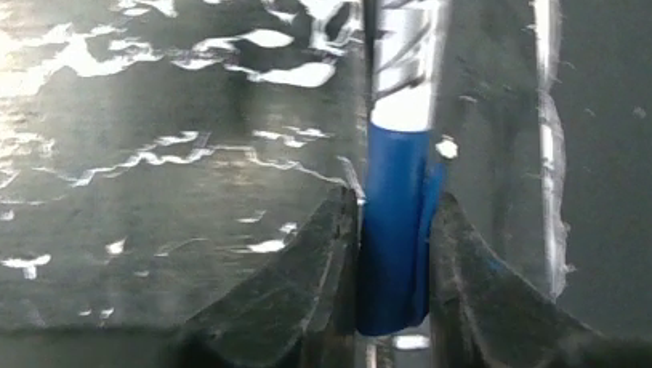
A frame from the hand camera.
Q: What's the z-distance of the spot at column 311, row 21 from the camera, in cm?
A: 26.4
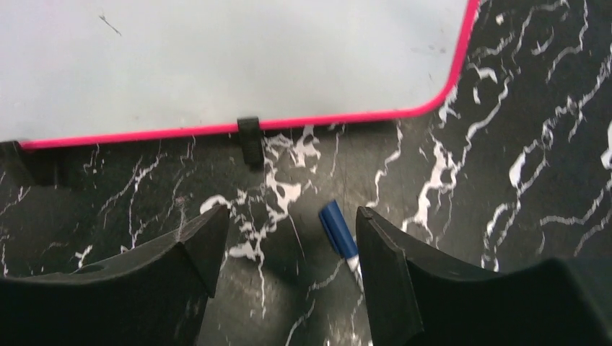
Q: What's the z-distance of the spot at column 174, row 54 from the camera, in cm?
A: 16.4
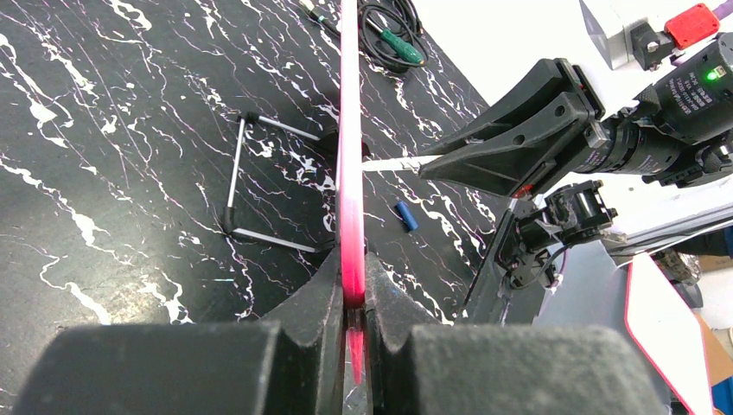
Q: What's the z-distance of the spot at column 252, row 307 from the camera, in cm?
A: 34.8
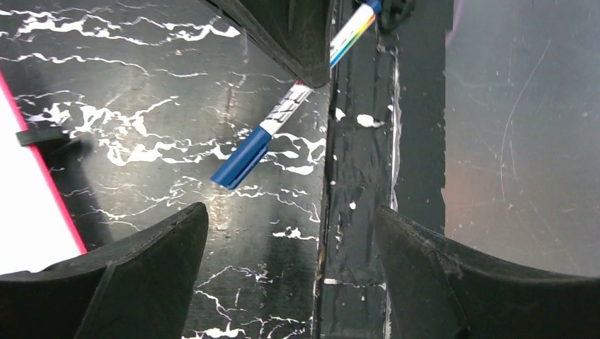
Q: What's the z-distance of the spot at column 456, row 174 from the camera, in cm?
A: 31.5
